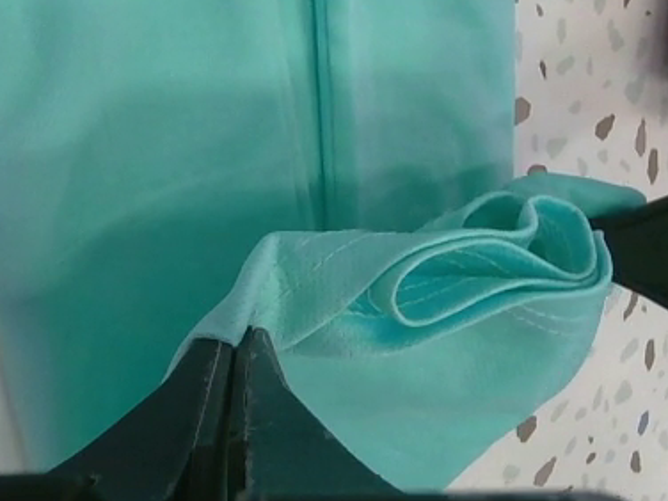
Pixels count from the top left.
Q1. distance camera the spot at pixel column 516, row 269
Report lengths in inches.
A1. 7.2

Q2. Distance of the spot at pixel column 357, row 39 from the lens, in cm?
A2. 22.9

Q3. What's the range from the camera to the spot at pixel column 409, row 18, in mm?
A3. 244

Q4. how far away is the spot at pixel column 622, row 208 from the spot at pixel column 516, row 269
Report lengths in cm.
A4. 8.2

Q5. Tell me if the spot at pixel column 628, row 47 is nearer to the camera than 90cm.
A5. Yes

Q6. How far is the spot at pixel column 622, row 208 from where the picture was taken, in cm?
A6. 24.3

